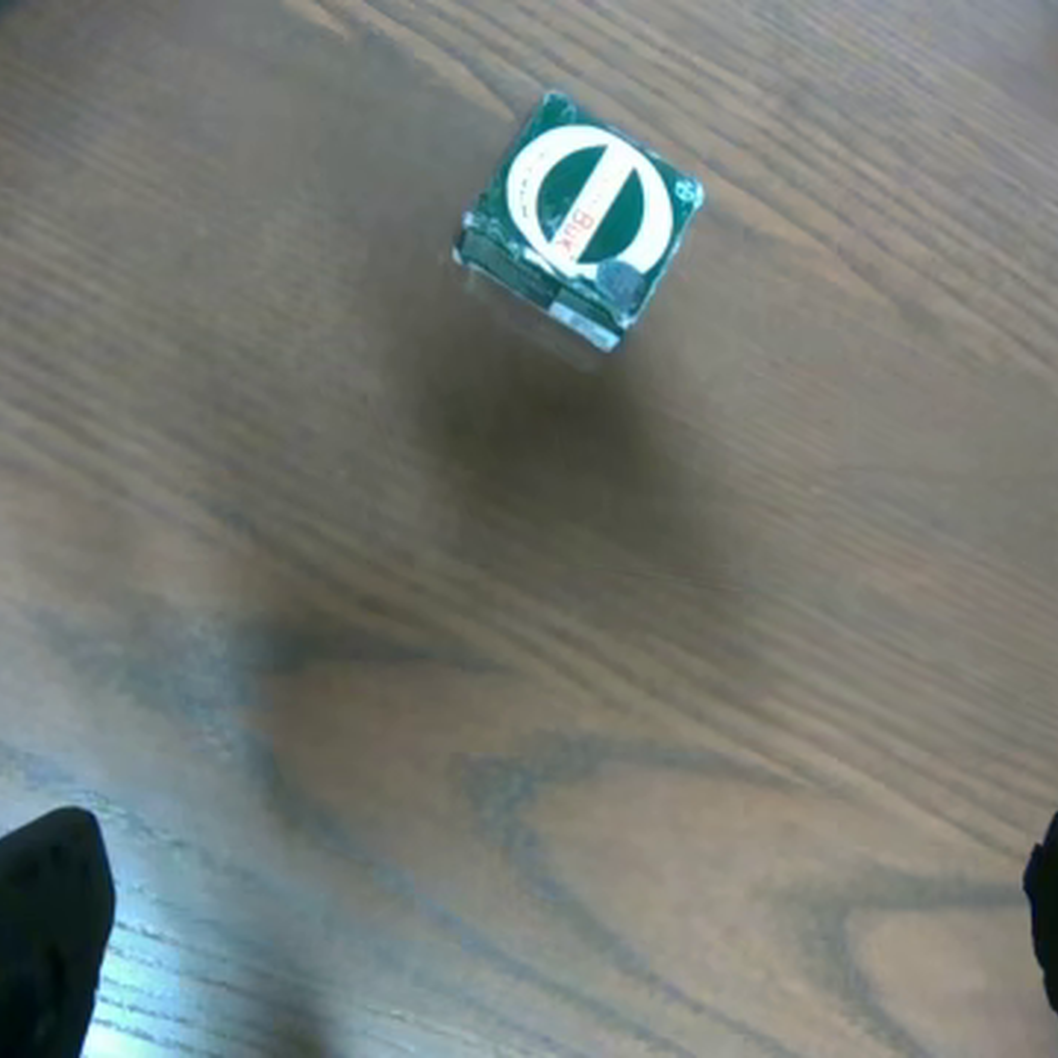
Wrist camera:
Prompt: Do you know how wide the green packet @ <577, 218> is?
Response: 62 millimetres.

